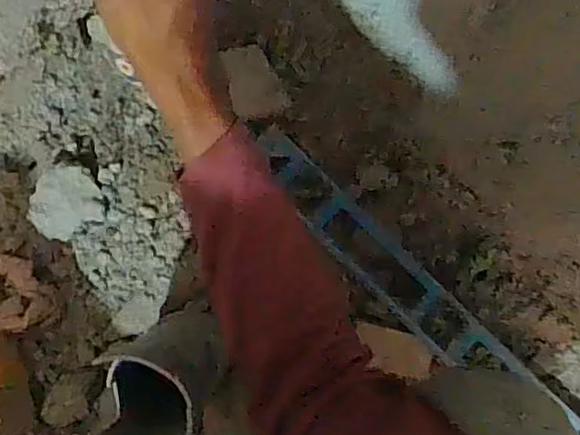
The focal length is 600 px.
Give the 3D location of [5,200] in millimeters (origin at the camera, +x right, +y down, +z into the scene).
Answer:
(-358, -21, 755)

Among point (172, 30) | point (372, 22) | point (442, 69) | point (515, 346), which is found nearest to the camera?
point (172, 30)

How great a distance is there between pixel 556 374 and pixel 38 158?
69.3 centimetres

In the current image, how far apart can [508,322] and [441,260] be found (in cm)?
11.4

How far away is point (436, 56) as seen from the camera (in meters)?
0.484

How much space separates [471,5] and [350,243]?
35.5 cm

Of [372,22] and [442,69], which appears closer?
[442,69]

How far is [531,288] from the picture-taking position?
2.193 feet

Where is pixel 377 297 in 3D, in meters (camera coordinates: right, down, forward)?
(0.104, 0.095, 0.704)

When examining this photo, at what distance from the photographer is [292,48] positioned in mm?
721

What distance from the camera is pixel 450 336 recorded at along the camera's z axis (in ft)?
2.271

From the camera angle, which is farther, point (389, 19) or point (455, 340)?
point (455, 340)

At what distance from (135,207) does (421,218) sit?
0.337 metres

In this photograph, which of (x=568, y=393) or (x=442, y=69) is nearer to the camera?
(x=442, y=69)

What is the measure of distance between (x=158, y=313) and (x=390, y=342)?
273mm

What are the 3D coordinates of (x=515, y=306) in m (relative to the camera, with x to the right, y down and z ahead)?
(0.267, 0.105, 0.701)

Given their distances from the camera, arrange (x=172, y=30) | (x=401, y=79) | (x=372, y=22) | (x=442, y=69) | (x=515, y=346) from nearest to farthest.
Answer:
(x=172, y=30) < (x=442, y=69) < (x=372, y=22) < (x=401, y=79) < (x=515, y=346)

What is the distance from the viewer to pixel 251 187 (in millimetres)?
354

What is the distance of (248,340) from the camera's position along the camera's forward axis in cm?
38.3

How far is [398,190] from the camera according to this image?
0.710 metres

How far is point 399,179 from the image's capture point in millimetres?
707

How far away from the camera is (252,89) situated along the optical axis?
702 mm

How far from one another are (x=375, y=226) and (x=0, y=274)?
0.468 meters
